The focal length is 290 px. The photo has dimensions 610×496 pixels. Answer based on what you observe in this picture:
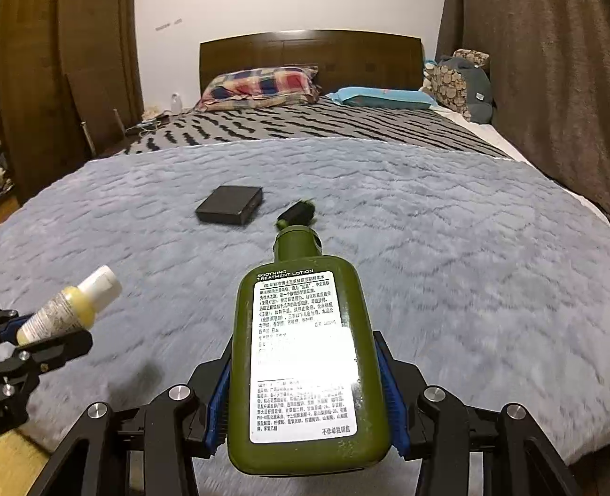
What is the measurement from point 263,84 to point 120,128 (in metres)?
0.988

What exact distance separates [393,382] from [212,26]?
7.220 feet

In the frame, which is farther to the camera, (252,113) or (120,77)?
(120,77)

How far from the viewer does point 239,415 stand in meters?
0.071

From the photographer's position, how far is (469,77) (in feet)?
3.863

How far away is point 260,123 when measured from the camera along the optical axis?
3.454 feet

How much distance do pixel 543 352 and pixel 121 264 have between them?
462mm

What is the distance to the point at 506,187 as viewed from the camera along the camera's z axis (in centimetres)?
48.3

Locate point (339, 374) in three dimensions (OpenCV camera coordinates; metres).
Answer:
(0.010, 0.036, 0.077)

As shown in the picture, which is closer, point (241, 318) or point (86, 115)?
point (241, 318)

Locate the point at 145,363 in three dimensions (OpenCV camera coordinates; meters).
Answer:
(-0.128, 0.091, 0.193)

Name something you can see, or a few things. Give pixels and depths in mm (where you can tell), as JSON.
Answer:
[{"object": "dark green lotion bottle", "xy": [305, 358], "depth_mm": 82}, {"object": "yellow bottle", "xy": [68, 304], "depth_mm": 126}, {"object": "wooden headboard", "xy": [309, 52], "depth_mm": 1546}, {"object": "wooden wardrobe", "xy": [23, 76]}]

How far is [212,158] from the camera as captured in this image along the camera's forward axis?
632 millimetres

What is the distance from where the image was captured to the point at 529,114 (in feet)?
2.498

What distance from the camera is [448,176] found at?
1.676 ft

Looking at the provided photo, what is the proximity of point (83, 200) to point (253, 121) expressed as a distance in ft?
2.636

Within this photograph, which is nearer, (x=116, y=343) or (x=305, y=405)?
(x=305, y=405)

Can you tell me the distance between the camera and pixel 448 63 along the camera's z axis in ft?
4.254
